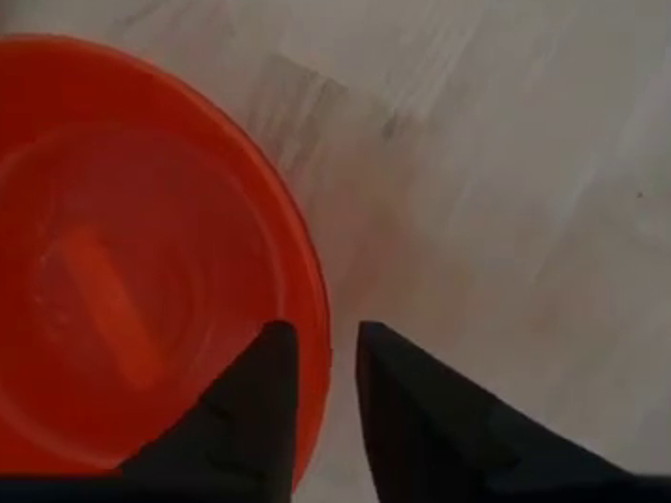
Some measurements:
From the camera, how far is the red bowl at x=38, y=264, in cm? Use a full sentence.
From the lens, the red bowl at x=38, y=264 is about 15.1 cm away.
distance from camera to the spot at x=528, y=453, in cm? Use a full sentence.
The range from the camera to the spot at x=528, y=453 is 6.4 cm.
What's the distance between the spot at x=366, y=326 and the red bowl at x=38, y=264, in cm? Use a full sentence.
A straight line from the spot at x=366, y=326 to the red bowl at x=38, y=264 would be 9.5 cm long.
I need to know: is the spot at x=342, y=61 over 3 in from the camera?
yes
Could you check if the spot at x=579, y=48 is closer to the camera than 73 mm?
no
